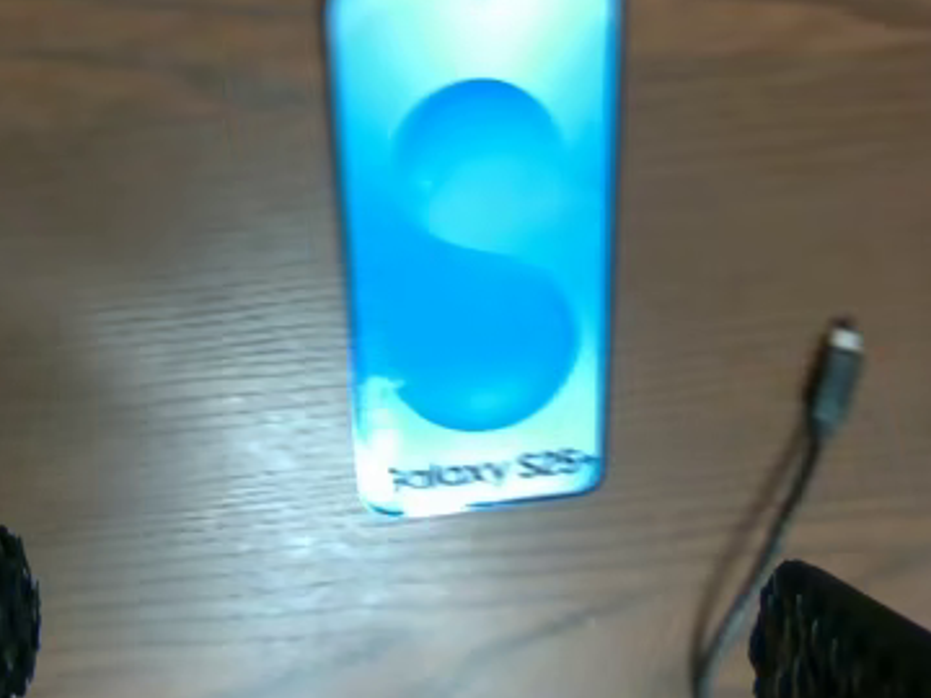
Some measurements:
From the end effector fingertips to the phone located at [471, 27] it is 6 in.
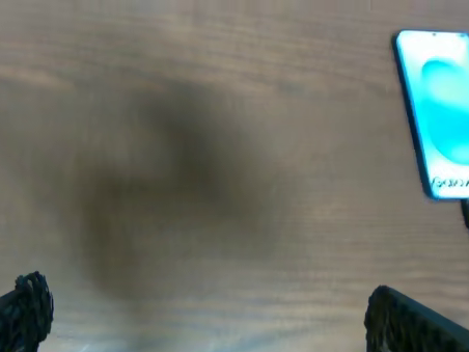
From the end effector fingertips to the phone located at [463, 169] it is 11 in.
